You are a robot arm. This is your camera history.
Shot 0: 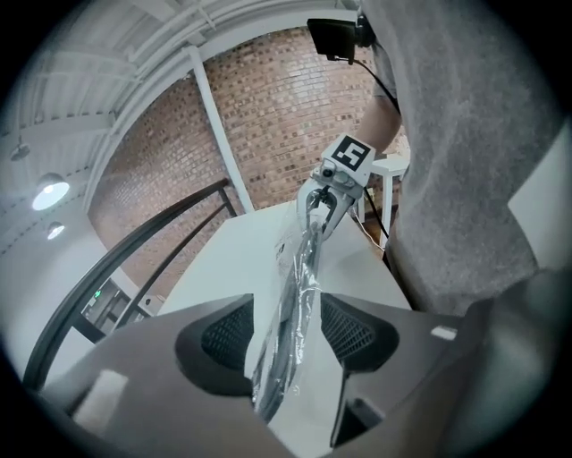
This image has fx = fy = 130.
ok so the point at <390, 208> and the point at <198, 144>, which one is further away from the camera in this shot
the point at <198, 144>
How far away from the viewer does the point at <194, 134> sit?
114.0 centimeters
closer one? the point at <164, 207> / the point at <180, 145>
the point at <180, 145>
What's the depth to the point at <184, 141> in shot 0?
117.1 centimeters
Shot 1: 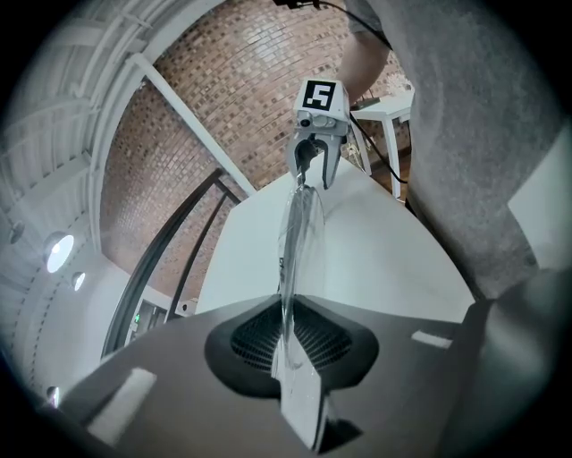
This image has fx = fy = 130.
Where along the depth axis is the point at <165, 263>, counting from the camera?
242.9 centimeters
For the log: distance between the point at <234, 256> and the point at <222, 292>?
11.9 centimeters
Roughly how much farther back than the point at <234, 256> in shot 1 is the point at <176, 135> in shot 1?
58.1 centimeters
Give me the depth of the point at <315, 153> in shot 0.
124.7 centimeters
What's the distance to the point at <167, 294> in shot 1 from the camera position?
378.0 centimeters
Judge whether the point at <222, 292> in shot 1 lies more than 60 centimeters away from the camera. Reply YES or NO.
NO
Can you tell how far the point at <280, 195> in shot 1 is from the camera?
49.8 centimeters
